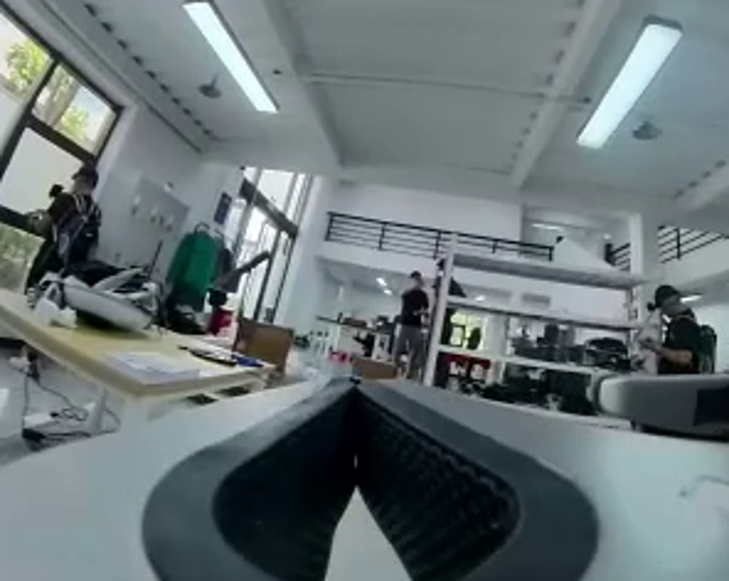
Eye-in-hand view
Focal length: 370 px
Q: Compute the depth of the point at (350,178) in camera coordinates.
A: 385 centimetres
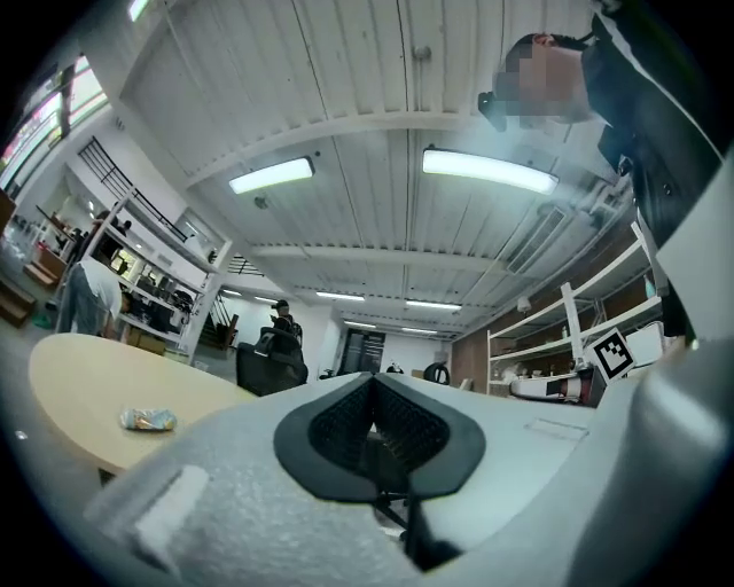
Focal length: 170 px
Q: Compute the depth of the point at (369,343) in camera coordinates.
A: 594 centimetres
